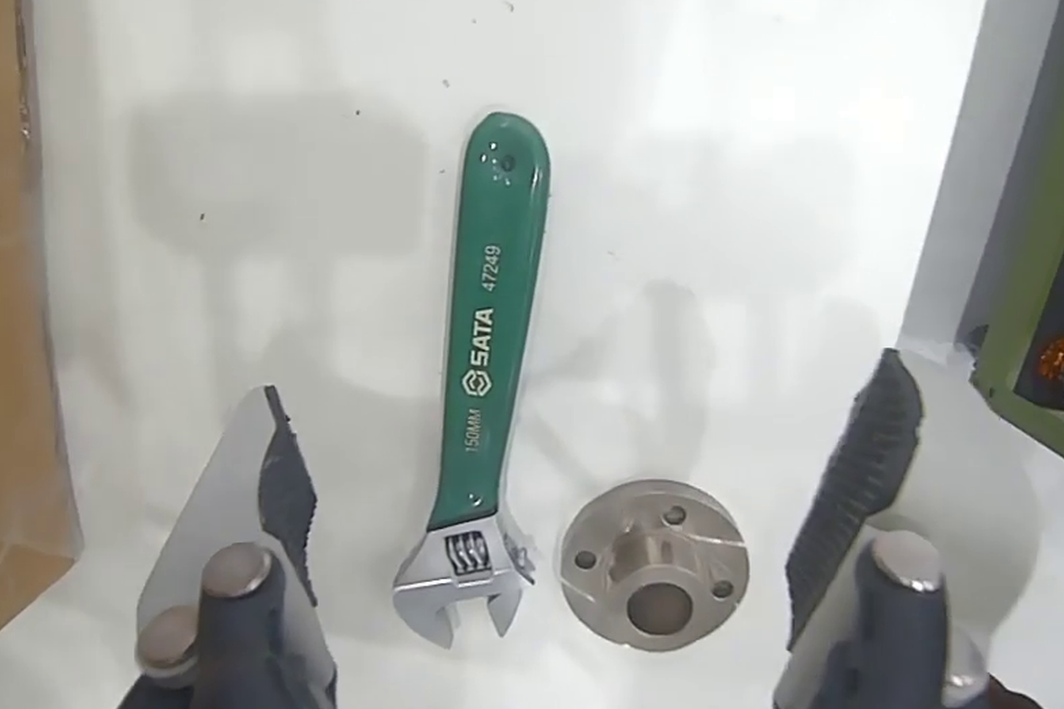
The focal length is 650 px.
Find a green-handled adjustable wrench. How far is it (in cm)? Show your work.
Position in the image: (470, 552)
Edge pixels: (460, 600), (537, 131)
Size in the image = √((537 − 460)² + (600 − 131)²) = 475 px
Physical size ≈ 13.7 cm
Depth = focal length × physical size ÷ size in the image = 650 × 13.7 ÷ 475 = 18.7 cm
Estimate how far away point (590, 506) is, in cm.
19.4
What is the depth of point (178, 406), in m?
0.19
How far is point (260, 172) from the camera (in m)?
0.17
